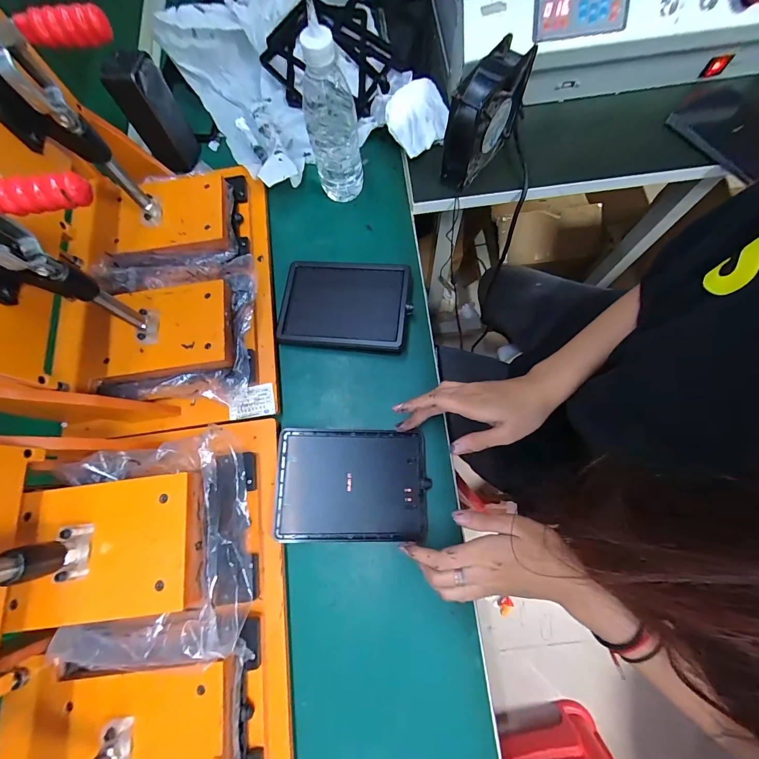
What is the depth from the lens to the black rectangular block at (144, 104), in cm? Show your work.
Opposite edges: (114, 53), (194, 167)
Actual size across the line of sight ≈ 19.3 cm
Apparent size = √((194 - 114)² + (167 - 53)²) = 139 px
Focal length ≈ 340 px
Depth = focal length × actual size / apparent size = 340 × 19.3 / 139 = 47.2 cm
